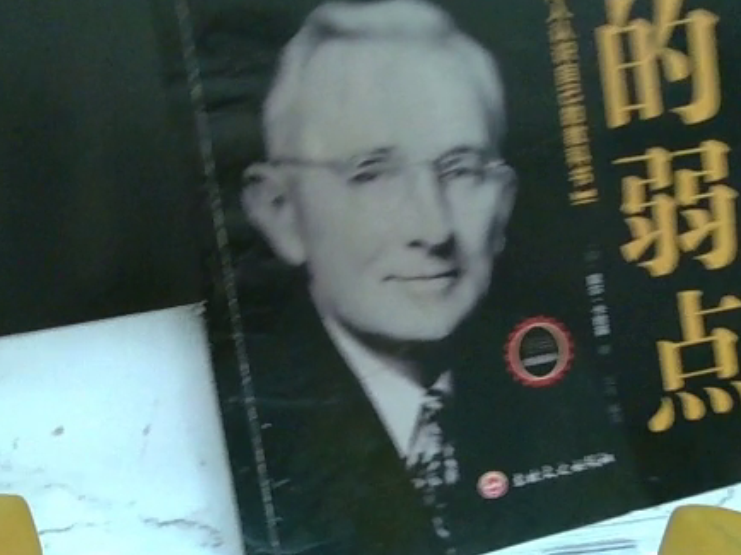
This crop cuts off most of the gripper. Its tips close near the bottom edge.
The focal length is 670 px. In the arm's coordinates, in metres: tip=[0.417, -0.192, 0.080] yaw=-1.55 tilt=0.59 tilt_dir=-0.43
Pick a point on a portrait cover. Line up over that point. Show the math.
Portrait cover: pixel (449, 265)
Spot straight below the gripper: (285, 474)
Gap right in the picture ≈ 0.036 m
Gap up in the picture ≈ 0.045 m
Picture right, in the arm's axes = (cos(yaw), sin(yaw)) = (cos(-1.55), sin(-1.55)) = (0.021, -1.000)
Picture up, in the arm's axes = (-sin(yaw), cos(yaw)) = (1.000, 0.021)
Move = gap right × picture right + gap up × picture up = 0.036 × (0.021, -1.000) + 0.045 × (1.000, 0.021) = (0.046, -0.035) m
Target = tip + move = (0.417, -0.192) + (0.046, -0.035) = (0.463, -0.227) m
Length of the move = √(0.046² + (-0.035)²) = 0.058 m
Lined up before moving (within 0.02 m)? 0.058 ≥ 0.02, so no
